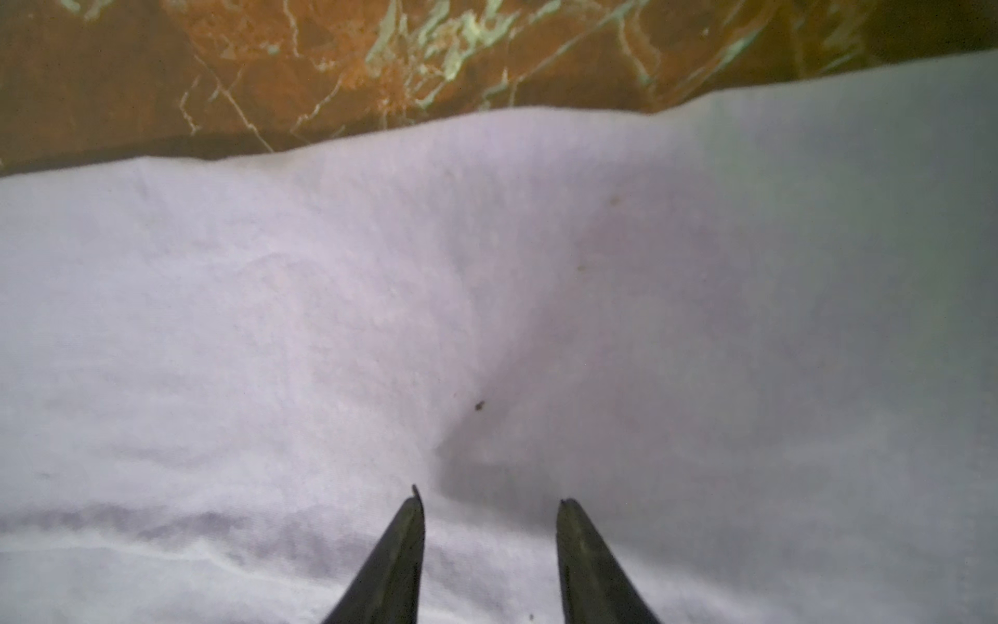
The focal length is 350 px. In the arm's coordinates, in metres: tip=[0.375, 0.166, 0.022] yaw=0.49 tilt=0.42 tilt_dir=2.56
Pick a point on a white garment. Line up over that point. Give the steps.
White garment: pixel (701, 289)
Going straight down, the gripper lands at: (492, 488)
Error right in the image ≈ 0.054 m
Error up in the image ≈ 0.056 m
Image right, in the arm's axes = (cos(yaw), sin(yaw)) = (cos(0.49), sin(0.49)) = (0.882, 0.471)
Image up, in the arm's axes = (-sin(yaw), cos(yaw)) = (-0.471, 0.882)
Move = error right × image right + error up × image up = 0.054 × (0.882, 0.471) + 0.056 × (-0.471, 0.882) = (0.021, 0.075) m
Target = tip + move = (0.375, 0.166) + (0.021, 0.075) = (0.396, 0.241) m
Length of the move = √(0.021² + 0.075²) = 0.078 m
Lined up before the move (within 0.02 m)? 0.078 ≥ 0.02, so no
